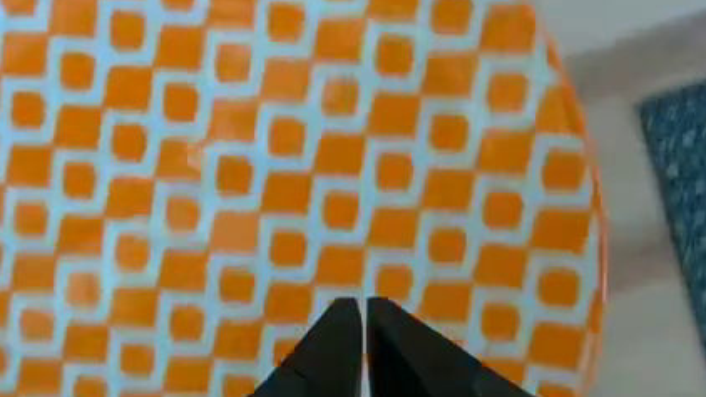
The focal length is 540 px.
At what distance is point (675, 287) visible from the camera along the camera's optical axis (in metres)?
0.157

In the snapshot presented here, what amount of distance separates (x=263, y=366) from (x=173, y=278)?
34 millimetres

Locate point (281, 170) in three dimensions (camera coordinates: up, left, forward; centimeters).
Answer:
(0.7, 1.9, 14.2)

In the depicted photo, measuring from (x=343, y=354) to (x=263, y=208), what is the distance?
0.072 meters

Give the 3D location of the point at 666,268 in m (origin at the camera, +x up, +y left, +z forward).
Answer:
(-0.020, -0.086, 0.156)

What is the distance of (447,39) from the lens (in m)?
0.144

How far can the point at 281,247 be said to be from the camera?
0.142 metres

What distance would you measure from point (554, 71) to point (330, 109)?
0.059 metres

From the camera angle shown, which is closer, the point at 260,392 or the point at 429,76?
the point at 260,392

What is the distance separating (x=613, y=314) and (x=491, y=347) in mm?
37

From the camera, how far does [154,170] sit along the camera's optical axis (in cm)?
13.9

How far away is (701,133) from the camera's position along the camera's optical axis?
0.155 m

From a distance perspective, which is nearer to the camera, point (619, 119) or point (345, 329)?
point (345, 329)

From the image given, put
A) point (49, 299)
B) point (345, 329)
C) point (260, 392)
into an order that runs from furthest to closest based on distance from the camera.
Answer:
point (49, 299) > point (345, 329) > point (260, 392)

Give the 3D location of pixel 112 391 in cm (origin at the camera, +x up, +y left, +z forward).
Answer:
(-5.2, 6.5, 13.7)

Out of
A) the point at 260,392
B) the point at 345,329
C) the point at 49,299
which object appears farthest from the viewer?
the point at 49,299

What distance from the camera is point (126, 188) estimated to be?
0.138 m

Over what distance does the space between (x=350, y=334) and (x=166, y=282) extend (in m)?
0.074

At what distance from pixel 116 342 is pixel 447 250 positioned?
0.092 metres

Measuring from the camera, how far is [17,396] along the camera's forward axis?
134 mm

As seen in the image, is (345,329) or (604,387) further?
(604,387)

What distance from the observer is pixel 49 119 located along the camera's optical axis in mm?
136

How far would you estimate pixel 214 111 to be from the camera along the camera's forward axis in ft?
0.459
